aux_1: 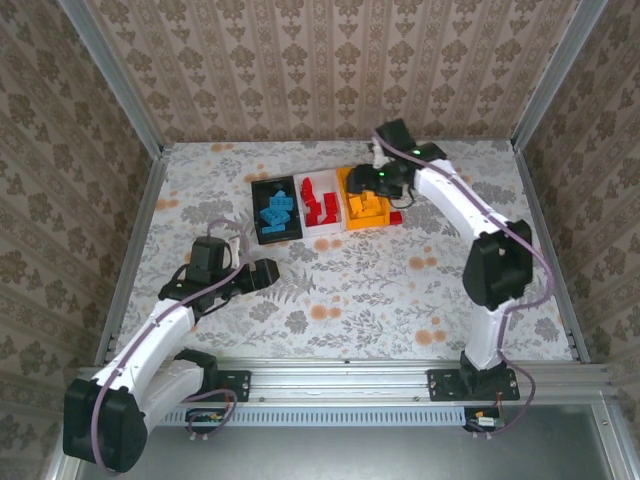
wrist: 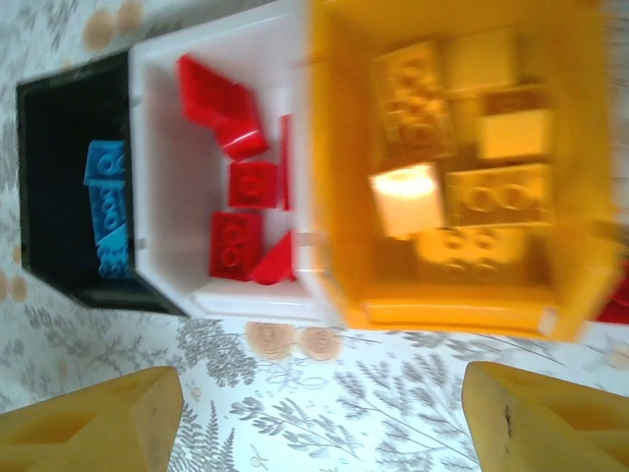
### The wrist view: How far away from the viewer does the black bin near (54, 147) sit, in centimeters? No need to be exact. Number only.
30

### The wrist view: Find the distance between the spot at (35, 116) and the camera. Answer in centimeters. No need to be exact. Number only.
29

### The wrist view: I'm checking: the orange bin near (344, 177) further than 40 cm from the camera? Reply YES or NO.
NO

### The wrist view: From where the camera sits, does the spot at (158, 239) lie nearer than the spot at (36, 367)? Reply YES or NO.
YES

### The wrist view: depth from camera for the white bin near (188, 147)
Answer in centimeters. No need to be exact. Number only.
27

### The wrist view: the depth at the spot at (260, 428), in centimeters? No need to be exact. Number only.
30

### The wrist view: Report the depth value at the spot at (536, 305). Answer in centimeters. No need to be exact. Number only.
18

